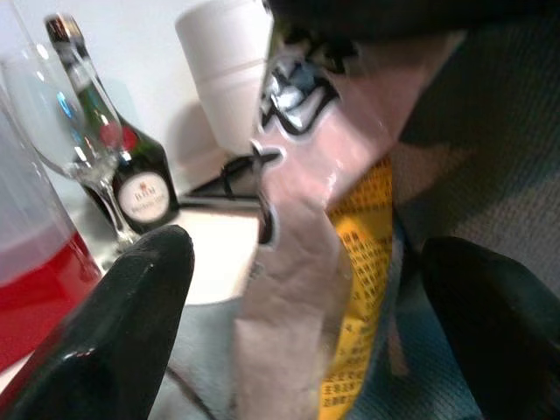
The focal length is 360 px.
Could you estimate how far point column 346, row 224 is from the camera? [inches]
That's 3.2in.

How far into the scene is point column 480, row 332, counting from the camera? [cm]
Depth: 7.1cm.

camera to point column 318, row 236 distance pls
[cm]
Roughly 7.1cm.

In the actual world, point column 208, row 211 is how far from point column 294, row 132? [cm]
Looks like 36.5cm.

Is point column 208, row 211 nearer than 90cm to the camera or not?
yes

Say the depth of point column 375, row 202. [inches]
Its depth is about 3.3in.

